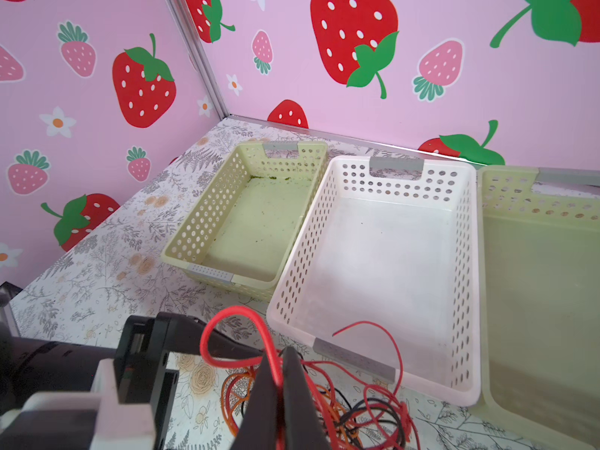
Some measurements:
Please report the distance between the lens and the surface at [557, 326]. Answer: Approx. 31.5 centimeters
Measure how far the surface at [96, 30] and the surface at [359, 27] are from each other. Answer: Approx. 58.5 centimeters
how far is it the surface at [462, 377] to the surface at [557, 326] Answer: Approx. 15.0 centimeters
How far away from the viewer does the surface at [96, 30] sit? Answer: Approx. 53.3 centimeters
Judging from the image, how far is the surface at [174, 326] from the surface at [74, 165]? Answer: Approx. 66.9 centimeters
